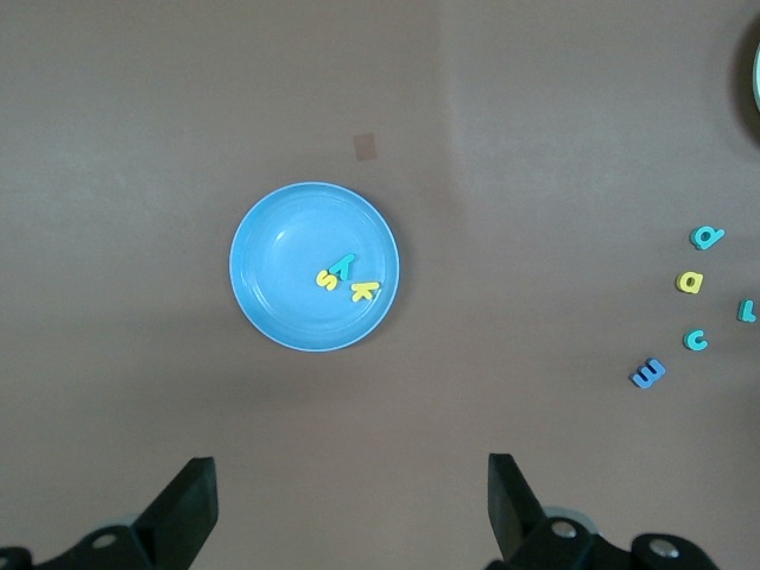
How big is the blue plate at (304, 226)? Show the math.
Real size ≈ 19.7 cm
Edges: (315, 182), (315, 350)
Size in the image = 350 − 182 = 168 px
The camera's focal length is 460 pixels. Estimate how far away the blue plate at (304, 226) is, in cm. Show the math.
Distance from the camera = focal length × real size ÷ size in the image = 460 × 19.7 ÷ 168 = 53.9 cm
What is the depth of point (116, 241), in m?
0.557
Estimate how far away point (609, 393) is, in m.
0.568
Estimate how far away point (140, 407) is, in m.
0.584
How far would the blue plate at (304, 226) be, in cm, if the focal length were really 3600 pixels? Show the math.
Distance from the camera = focal length × real size ÷ size in the image = 3600 × 19.7 ÷ 168 = 422.1 cm
